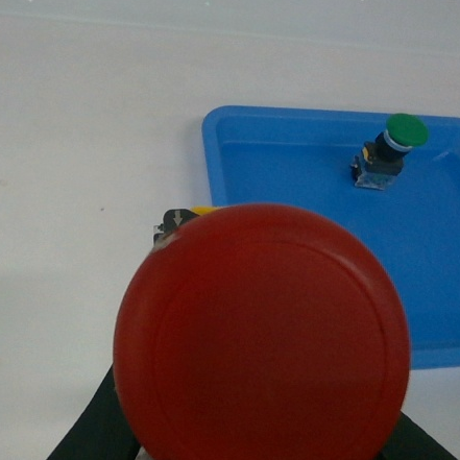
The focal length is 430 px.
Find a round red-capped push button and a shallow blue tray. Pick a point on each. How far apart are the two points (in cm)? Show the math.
Round red-capped push button: pixel (262, 344), depth ~ 5.5 cm
Shallow blue tray: pixel (434, 228), depth ~ 41.2 cm
Gap in the image plane ~ 23.4 cm
Depth gap = 41.2 - 5.5 = 35.7 cm
Total distance = sqrt(gap in the image plane**2 + depth gap**2) = sqrt(23.4**2 + 35.7**2) = 42.7 cm
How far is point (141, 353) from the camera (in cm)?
5.4
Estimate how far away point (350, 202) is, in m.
0.412
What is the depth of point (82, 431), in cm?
6.3
